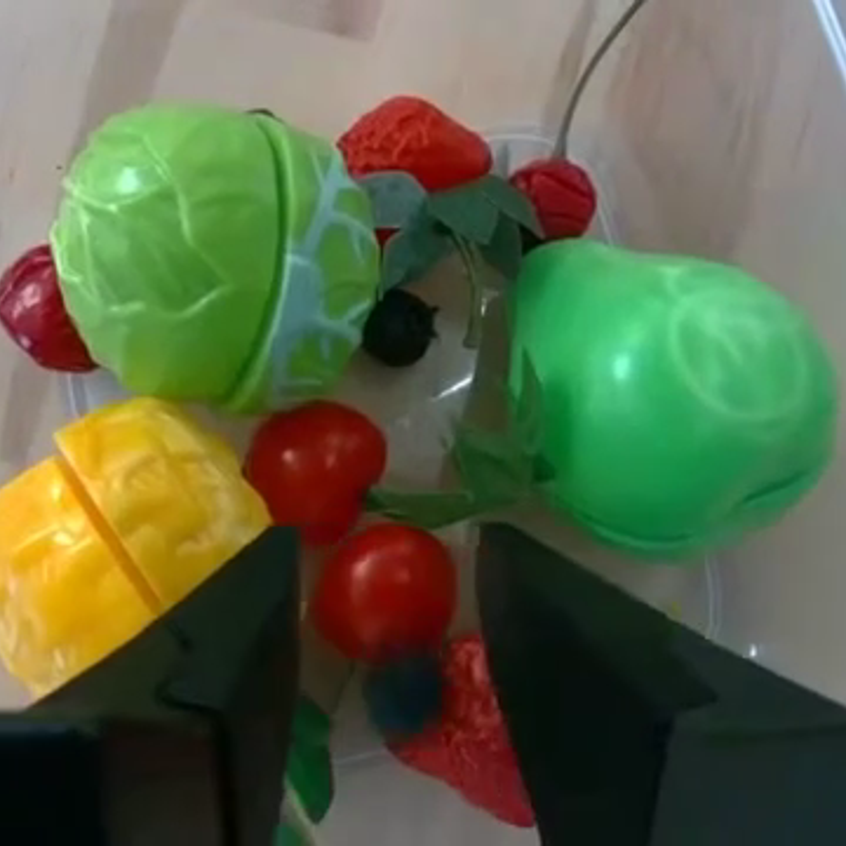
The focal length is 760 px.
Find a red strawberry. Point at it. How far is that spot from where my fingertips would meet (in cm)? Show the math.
Where the fingertips would meet: pixel (405, 563), depth ≈ 11.0 cm
Red strawberry: pixel (29, 297), depth ≈ 13.7 cm
Forward = object depth - fingertip depth = 13.7 - 11.0 = 2.7 cm
Right of the fingertips ≈ -6.5 cm
Down from the fingertips ≈ -4.3 cm
Distance = √(forward² + right² + down²) = √(2.7² + (-6.5)² + (-4.3)²) = 8.2 cm
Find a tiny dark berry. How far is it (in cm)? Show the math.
Location: (400, 332)
Edges: (385, 362), (417, 296)
Span in pixels = √((417 - 385)² + (362 - 296)²) = 73 px
Physical span ≈ 1.3 cm
Depth = focal length · physical span / span in pixels = 760 · 1.3 / 73 = 13.5 cm
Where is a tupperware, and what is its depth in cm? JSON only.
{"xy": [823, 142], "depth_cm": 16.6}
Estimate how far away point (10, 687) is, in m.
0.147
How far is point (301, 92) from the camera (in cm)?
16.8
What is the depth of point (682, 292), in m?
0.113
